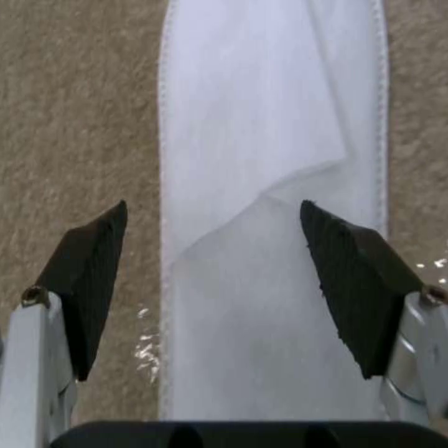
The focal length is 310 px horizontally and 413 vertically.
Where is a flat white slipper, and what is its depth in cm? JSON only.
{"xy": [269, 156], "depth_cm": 14.8}
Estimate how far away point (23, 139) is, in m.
0.186
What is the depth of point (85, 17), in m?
0.200
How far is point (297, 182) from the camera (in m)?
0.142
